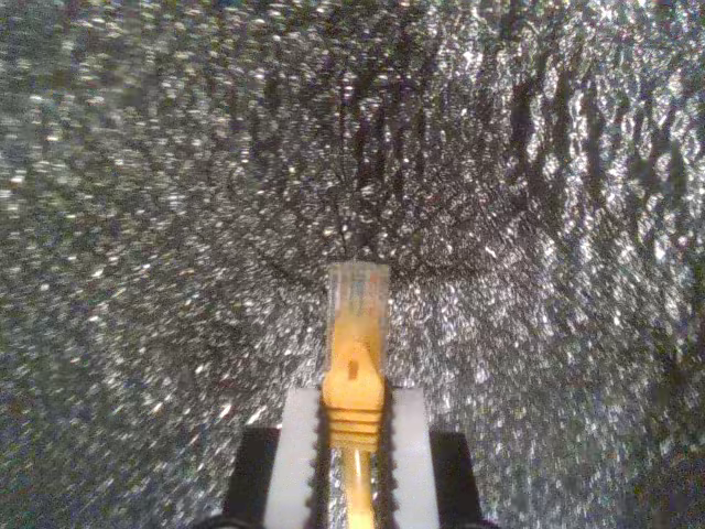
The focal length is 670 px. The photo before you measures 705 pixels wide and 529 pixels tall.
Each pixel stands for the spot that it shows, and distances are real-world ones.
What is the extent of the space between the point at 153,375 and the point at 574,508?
0.16 m

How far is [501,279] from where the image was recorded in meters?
0.22

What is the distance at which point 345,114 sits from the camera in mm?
201

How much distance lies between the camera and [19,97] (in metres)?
0.20

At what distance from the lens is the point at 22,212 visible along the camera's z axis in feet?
0.68

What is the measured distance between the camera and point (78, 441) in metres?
0.24

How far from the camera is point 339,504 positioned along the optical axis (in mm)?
251

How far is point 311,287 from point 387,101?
0.06 m

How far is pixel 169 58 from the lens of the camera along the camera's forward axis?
0.635ft

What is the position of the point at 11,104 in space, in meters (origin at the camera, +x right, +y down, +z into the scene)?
(-0.102, -0.046, 0.197)

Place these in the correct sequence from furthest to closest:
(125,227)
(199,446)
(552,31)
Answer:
(199,446) > (125,227) > (552,31)

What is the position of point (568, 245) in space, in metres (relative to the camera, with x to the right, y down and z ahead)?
(0.067, -0.005, 0.218)

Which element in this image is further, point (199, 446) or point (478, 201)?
point (199, 446)

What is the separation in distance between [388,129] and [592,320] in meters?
0.10

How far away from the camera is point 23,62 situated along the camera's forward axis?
19.3 centimetres

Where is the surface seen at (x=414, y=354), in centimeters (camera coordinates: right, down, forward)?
(1.9, 3.2, 23.0)

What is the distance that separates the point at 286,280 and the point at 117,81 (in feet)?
0.26

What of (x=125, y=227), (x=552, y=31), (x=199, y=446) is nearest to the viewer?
(x=552, y=31)

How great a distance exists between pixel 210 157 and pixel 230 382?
7.8 cm

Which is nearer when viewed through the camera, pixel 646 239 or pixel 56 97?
pixel 56 97

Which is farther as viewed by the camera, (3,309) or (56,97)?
(3,309)

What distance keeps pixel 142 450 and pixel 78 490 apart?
0.096 feet

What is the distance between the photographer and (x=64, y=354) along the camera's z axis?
8.86 inches
